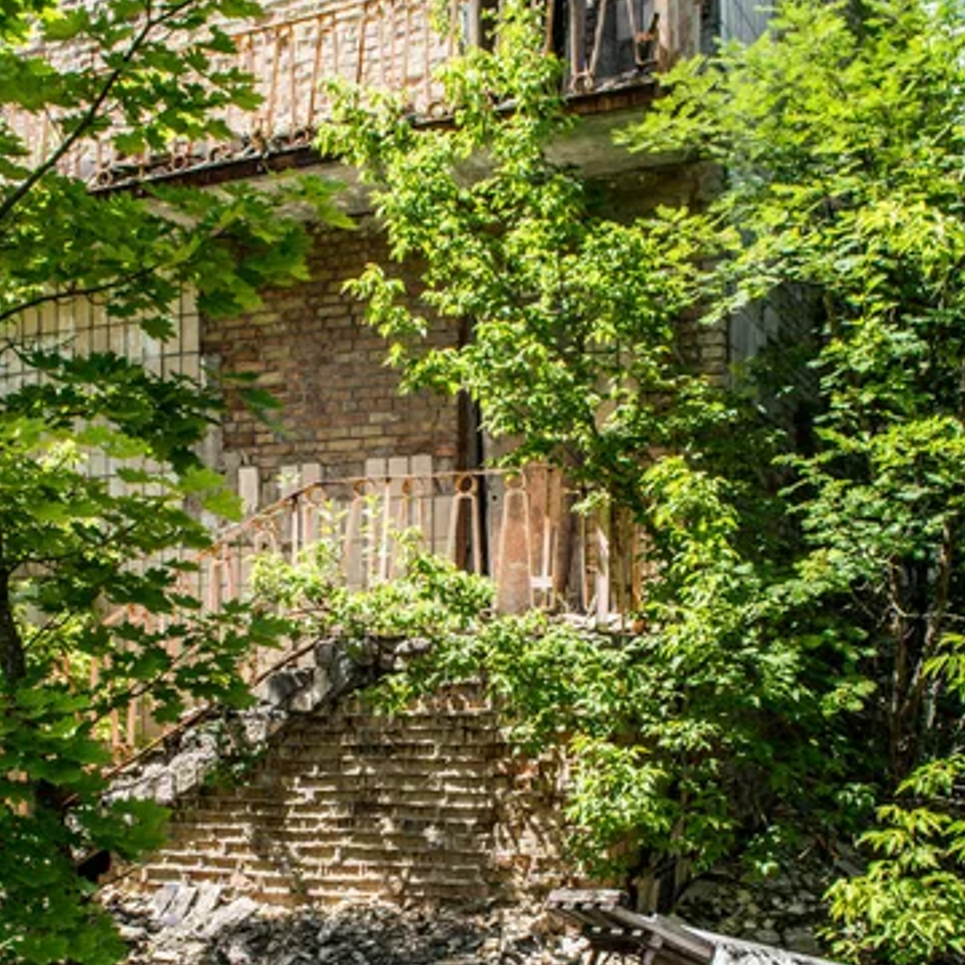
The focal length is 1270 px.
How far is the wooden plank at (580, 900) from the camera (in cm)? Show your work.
Endpoints: (546, 899), (621, 899)
Actual size ≈ 37.4 cm
Apparent size = 621 - 546 = 75 px
Distance from the camera = focal length × actual size / apparent size = 1270 × 37.4 / 75 = 633.3 cm
